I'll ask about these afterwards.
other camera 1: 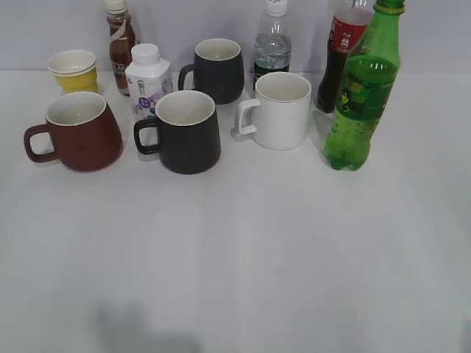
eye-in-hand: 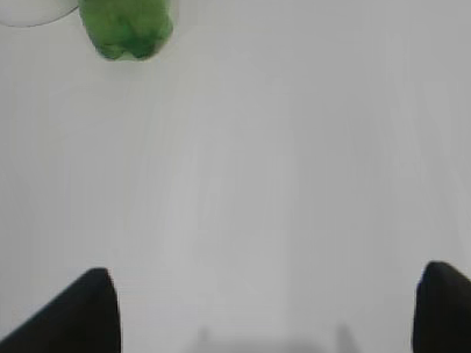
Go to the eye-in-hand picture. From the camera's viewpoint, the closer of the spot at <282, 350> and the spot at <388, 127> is the spot at <282, 350>.
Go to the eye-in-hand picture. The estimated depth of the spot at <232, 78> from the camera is 15.2 in.
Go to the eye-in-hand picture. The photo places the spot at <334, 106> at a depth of 14.2 in.
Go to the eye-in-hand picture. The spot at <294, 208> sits 12.6 in from the camera.
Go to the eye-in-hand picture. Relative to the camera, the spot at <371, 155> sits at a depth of 13.2 in.
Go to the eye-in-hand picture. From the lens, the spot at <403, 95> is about 14.1 in away.
